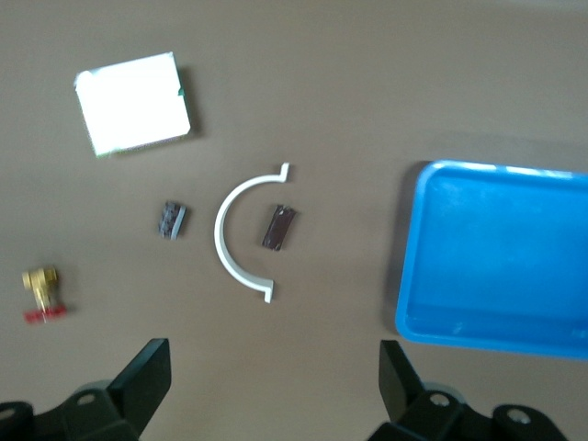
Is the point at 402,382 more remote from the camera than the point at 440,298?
Nope
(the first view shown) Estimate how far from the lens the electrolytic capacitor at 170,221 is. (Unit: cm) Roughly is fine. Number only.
49
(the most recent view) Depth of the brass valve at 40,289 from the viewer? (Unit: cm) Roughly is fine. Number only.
52
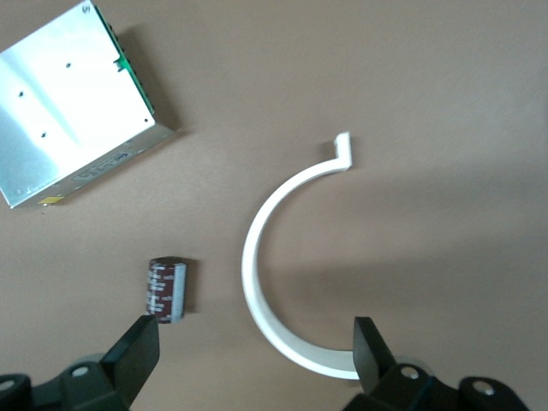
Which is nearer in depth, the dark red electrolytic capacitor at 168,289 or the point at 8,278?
dark red electrolytic capacitor at 168,289
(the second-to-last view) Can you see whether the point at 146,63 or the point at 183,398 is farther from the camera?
point at 183,398
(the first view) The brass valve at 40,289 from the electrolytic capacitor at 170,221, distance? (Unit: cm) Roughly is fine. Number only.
23
